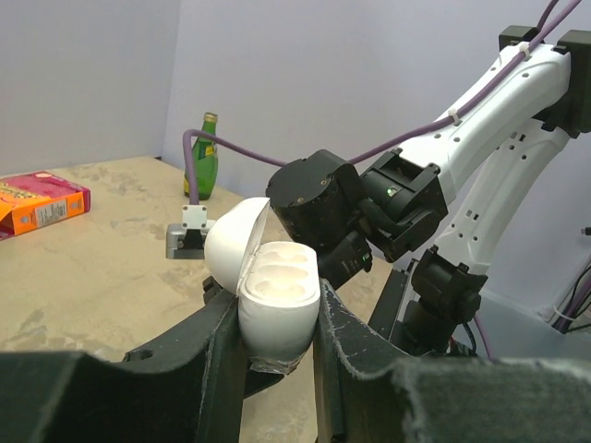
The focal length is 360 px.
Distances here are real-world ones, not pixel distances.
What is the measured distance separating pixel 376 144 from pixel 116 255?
0.543 meters

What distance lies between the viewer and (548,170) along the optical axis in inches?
26.08

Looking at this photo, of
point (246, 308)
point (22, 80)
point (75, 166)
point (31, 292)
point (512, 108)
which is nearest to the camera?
point (246, 308)

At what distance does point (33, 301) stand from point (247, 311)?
0.440m

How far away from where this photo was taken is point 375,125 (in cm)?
76.3

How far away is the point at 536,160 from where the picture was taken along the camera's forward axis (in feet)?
1.328

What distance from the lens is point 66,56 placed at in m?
0.674

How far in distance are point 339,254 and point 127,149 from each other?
2.590ft

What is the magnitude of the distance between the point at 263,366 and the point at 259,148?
815mm

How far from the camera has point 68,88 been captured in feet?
2.306

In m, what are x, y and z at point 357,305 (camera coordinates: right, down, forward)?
(0.096, 0.136, 0.610)

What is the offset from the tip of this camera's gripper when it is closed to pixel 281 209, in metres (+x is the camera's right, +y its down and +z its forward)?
(-0.007, -0.035, 0.120)

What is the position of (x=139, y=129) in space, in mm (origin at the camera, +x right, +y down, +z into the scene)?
(-411, -241, 910)

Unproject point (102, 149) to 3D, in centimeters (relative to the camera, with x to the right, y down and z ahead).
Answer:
(-46.5, -17.7, 83.6)

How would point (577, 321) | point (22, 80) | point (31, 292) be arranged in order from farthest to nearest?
1. point (577, 321)
2. point (22, 80)
3. point (31, 292)

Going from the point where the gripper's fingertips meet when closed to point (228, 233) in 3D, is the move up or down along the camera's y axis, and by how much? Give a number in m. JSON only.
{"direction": "up", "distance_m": 0.022}

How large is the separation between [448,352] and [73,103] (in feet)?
2.754

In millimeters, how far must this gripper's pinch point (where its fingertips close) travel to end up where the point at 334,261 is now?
160

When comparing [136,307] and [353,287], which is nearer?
[136,307]

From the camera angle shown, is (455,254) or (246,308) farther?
(455,254)

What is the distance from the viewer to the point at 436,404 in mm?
31

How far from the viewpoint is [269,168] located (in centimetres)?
89.2

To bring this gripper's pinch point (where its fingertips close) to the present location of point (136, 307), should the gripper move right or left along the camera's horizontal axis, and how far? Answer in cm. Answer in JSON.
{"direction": "left", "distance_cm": 20.1}

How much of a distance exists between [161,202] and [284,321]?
2.313 ft

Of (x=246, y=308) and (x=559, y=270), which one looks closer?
(x=246, y=308)

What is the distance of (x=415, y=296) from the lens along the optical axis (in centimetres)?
67.2

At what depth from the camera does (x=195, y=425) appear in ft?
0.203
